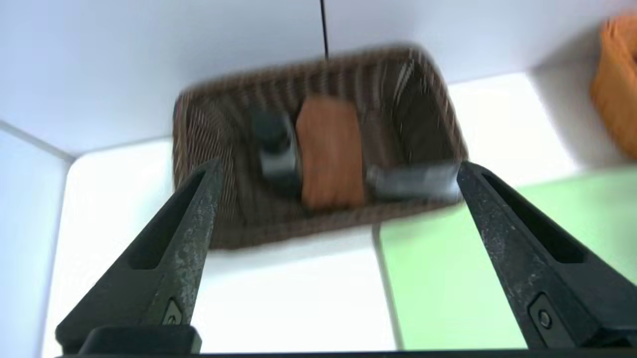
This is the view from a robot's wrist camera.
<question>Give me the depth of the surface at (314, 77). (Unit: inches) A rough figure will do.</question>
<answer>Close to 15in.</answer>
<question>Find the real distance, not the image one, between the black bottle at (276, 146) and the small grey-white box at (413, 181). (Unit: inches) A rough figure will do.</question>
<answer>6in</answer>
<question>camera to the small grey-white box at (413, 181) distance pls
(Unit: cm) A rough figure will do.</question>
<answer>The small grey-white box at (413, 181) sits about 34cm away.</answer>
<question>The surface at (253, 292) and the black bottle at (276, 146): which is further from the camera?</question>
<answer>The surface at (253, 292) is further away.</answer>
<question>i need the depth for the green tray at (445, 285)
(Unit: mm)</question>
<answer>Close to 371mm.</answer>
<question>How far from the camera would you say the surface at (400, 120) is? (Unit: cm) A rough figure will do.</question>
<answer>It's 43cm away.</answer>
